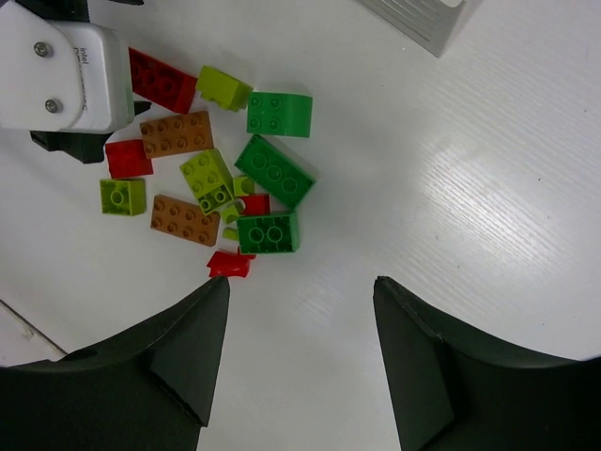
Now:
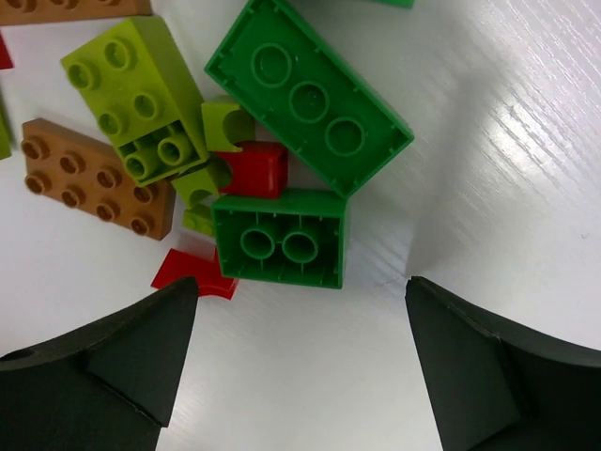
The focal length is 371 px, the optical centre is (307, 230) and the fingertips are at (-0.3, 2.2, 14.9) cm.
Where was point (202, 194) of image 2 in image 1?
[232, 217]
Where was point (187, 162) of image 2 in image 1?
[226, 200]
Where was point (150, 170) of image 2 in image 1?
[211, 205]
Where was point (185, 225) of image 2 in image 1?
[223, 236]
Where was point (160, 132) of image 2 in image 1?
[216, 189]
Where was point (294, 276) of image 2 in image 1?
[273, 249]
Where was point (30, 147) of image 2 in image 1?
[157, 205]
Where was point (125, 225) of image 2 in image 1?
[195, 240]
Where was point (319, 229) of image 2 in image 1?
[282, 224]
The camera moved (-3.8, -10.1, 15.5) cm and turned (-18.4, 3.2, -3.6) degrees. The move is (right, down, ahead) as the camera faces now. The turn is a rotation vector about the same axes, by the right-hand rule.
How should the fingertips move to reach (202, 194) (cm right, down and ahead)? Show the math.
Match in image 1: (232, 217)
Lens distortion: small
Corrected for the turn = (232, 217) rotated by (18.4, -3.2, 3.6) degrees = (209, 85)
Shift in y = 85 − 194 = -109 px
Pixels from centre = 85 − 230 = -145 px
Depth = (focal length × move down − pixels from centre × move ahead) / shift = (371 × (-10.1) − (-145) × 15.5) / (-109) = (-3747.1 − (-2247.5)) / (-109) = -1499.6 / (-109) = 13.8 cm
Right of the camera = (x − centre x) × depth / focal length = (202 − 307) × 13.8 / 371 = -3.9 cm
Down from the camera = (y − centre y) × depth / focal length = (194 − 230) × 13.8 / 371 = -1.3 cm
From the fingertips = (right, down, depth) − fingertips = (-3.9, -1.3, 13.8) − (-0.3, 2.2, 14.9) = (-3.6, -3.5, -1.1) cm
If I closed now, would that point be between the fingertips? no
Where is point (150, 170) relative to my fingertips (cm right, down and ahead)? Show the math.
Match in image 1: (211, 205)
Lens distortion: small
Corrected for the turn = (211, 205) rotated by (18.4, -3.2, 3.6) degrees = (185, 69)
Shift in y = 69 − 170 = -101 px
Pixels from centre = 69 − 230 = -161 px
Depth = (focal length × move down − pixels from centre × move ahead) / shift = (371 × (-10.1) − (-161) × 15.5) / (-101) = (-3747.1 − (-2495.5)) / (-101) = -1251.6 / (-101) = 12.4 cm
Right of the camera = (x − centre x) × depth / focal length = (150 − 307) × 12.4 / 371 = -5.2 cm
Down from the camera = (y − centre y) × depth / focal length = (170 − 230) × 12.4 / 371 = -2.0 cm
From the fingertips = (right, down, depth) − fingertips = (-5.2, -2.0, 12.4) − (-0.3, 2.2, 14.9) = (-4.9, -4.2, -2.5) cm
If I closed now, would that point be between the fingertips? no
